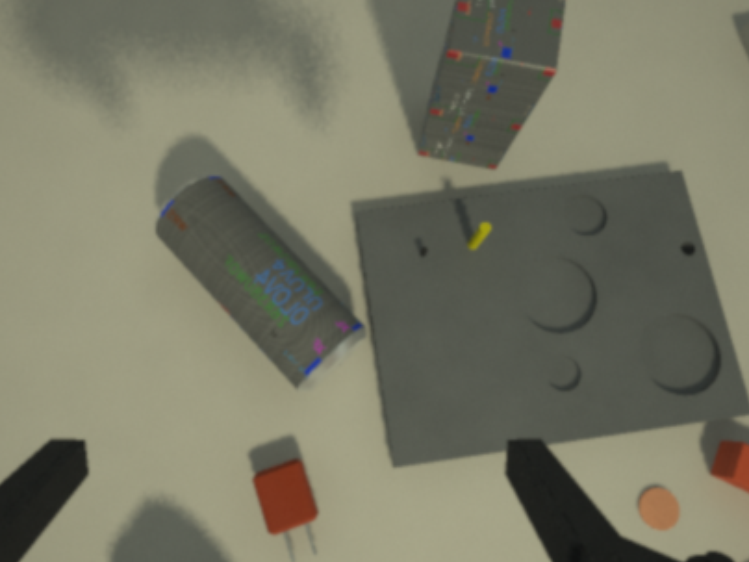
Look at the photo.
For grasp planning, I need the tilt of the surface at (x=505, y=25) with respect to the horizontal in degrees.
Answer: 0°
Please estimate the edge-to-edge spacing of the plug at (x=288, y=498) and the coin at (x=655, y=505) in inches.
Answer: 7.4 inches
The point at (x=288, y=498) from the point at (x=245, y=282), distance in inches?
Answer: 4.8 inches
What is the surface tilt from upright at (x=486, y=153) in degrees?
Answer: 0°
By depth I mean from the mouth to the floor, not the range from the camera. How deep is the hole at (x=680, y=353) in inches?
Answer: 0.2 inches
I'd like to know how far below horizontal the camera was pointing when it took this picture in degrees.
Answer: 76°
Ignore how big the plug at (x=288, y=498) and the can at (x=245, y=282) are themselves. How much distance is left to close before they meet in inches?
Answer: 1.5 inches
